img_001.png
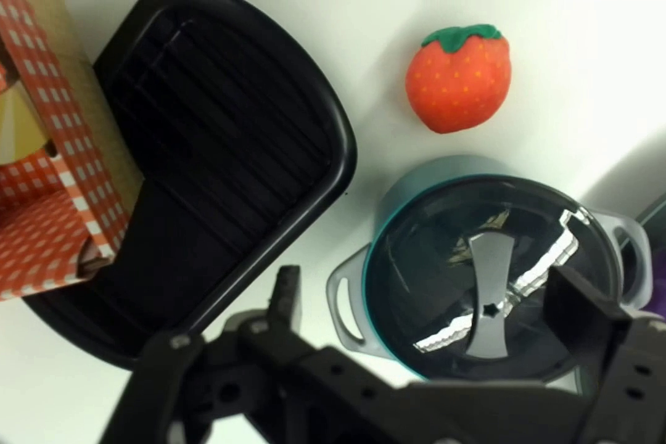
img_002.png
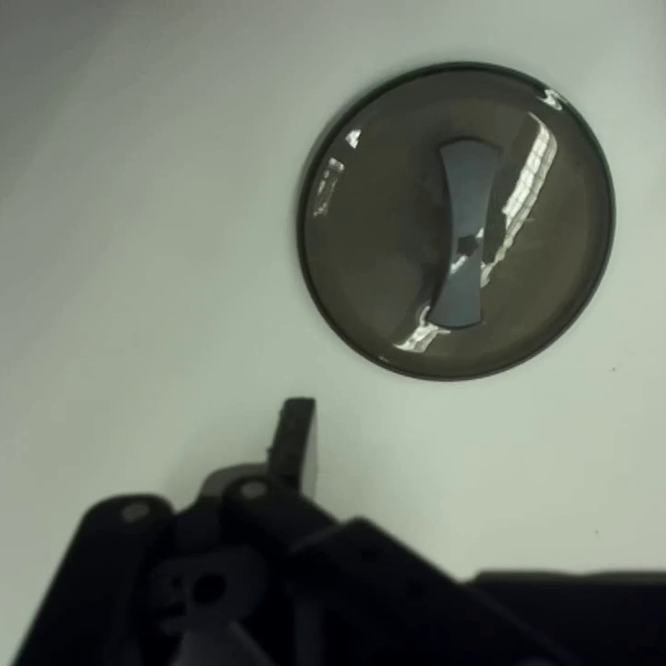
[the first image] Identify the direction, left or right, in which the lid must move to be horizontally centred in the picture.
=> left
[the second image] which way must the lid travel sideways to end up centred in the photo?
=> left
